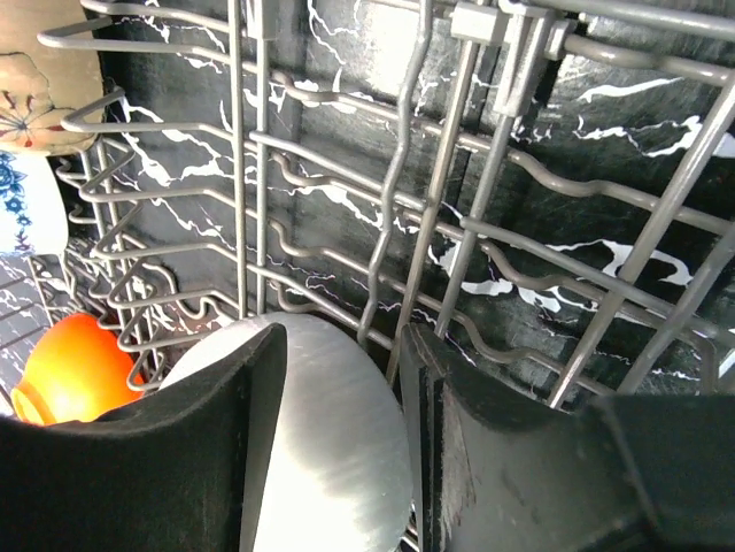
shallower of point (223, 177) and point (683, 267): point (683, 267)
camera range gap point (552, 37) over point (69, 478): 2.1 inches
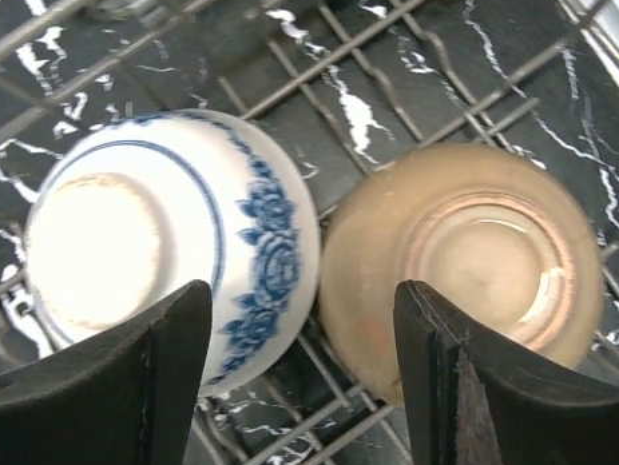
shallower of point (571, 91) and point (268, 169): point (268, 169)
camera range gap point (376, 138) over point (372, 333): 2.9 inches
